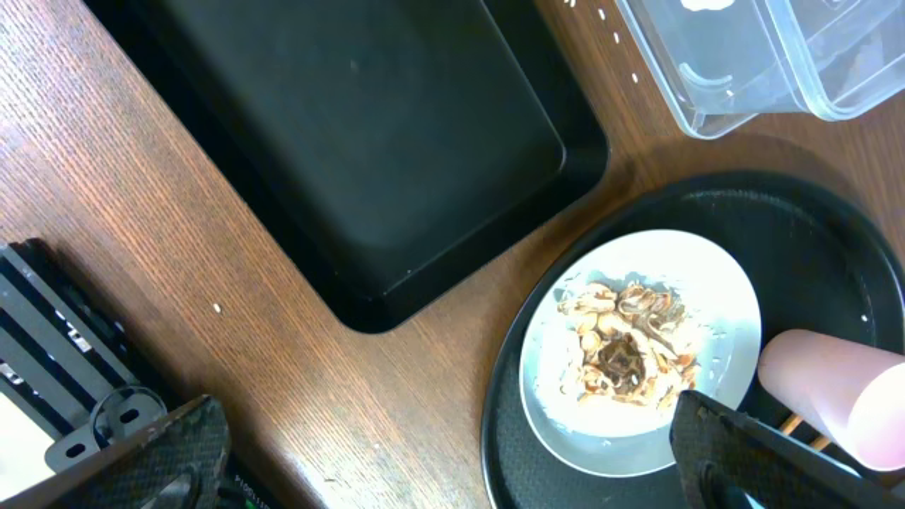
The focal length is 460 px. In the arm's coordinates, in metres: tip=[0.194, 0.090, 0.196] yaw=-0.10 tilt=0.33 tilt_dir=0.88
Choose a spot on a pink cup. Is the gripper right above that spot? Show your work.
Pink cup: at (835, 379)
Spot straight below the gripper: (393, 248)
Offset right in the image ≈ 0.286 m
Offset up in the image ≈ -0.085 m
Image right, in the arm's axes = (cos(yaw), sin(yaw)) = (cos(-0.10), sin(-0.10)) = (0.995, -0.100)
Image up, in the arm's axes = (-sin(yaw), cos(yaw)) = (0.100, 0.995)
Move = offset right · image right + offset up · image up = 0.286 · (0.995, -0.100) + (-0.085) · (0.100, 0.995) = (0.276, -0.113) m
Target = tip + move = (0.194, 0.090) + (0.276, -0.113) = (0.470, -0.023) m
Length of the move = √(0.276² + (-0.113)²) = 0.298 m
Lined up (within 0.02 m)? 0.298 ≥ 0.02, so no
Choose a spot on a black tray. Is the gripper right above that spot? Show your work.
Black tray: at (815, 256)
Spot straight below the gripper: (393, 248)
Offset right in the image ≈ 0.328 m
Offset up in the image ≈ -0.014 m
Image right, in the arm's axes = (cos(yaw), sin(yaw)) = (cos(-0.10), sin(-0.10)) = (0.995, -0.100)
Image up, in the arm's axes = (-sin(yaw), cos(yaw)) = (0.100, 0.995)
Move = offset right · image right + offset up · image up = 0.328 · (0.995, -0.100) + (-0.014) · (0.100, 0.995) = (0.325, -0.047) m
Target = tip + move = (0.194, 0.090) + (0.325, -0.047) = (0.519, 0.043) m
Length of the move = √(0.325² + (-0.047)²) = 0.328 m
Lined up (within 0.02 m)? 0.328 ≥ 0.02, so no
